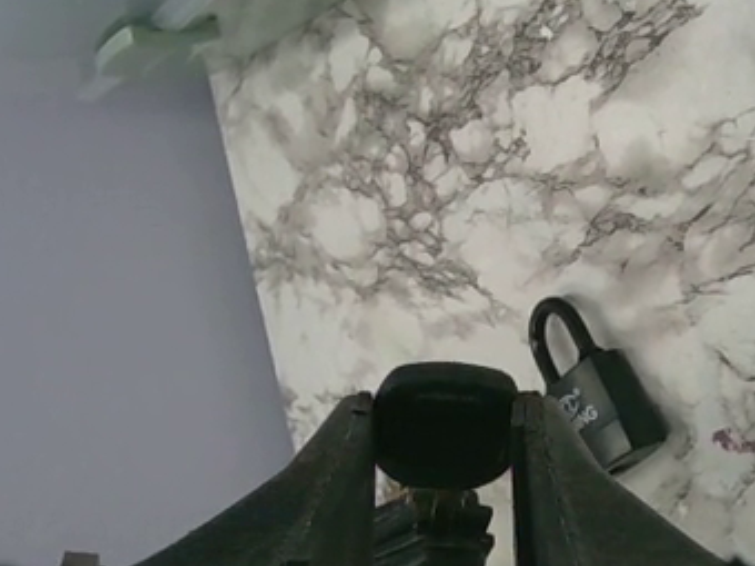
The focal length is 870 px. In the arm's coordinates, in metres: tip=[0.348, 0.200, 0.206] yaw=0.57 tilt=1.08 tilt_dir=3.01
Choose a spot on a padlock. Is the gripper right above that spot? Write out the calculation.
Padlock: at (600, 393)
Where the gripper would land: (461, 415)
Gap right in the picture ≈ -0.154 m, ignoring height (the point only appears right of the landing spot because of the viewpoint)
Gap up in the picture ≈ -0.082 m, ignoring height (the point only appears above the landing spot because of the viewpoint)
Picture right, in the arm's axes = (cos(yaw), sin(yaw)) = (cos(0.57), sin(0.57)) = (0.842, 0.540)
Picture up, in the arm's axes = (-sin(yaw), cos(yaw)) = (-0.540, 0.842)
Move = gap right × picture right + gap up × picture up = -0.154 × (0.842, 0.540) + (-0.082) × (-0.540, 0.842) = (-0.085, -0.152) m
Target = tip + move = (0.348, 0.200) + (-0.085, -0.152) = (0.263, 0.048) m
Length of the move = √((-0.085)² + (-0.152)²) = 0.174 m
Lined up (within 0.02 m)? 0.174 ≥ 0.02, so no
